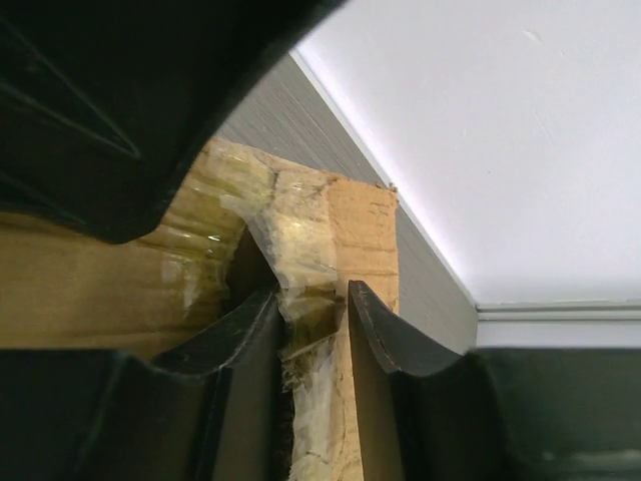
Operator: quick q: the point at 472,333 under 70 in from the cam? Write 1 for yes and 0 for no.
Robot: 1
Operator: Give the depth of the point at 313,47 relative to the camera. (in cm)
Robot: 45 cm, roughly.
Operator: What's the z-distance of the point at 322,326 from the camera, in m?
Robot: 0.14 m, roughly.
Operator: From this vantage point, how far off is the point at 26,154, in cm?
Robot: Approximately 6 cm.
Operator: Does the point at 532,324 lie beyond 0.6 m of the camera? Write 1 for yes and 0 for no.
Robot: 1
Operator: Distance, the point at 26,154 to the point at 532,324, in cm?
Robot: Around 81 cm, point to point.
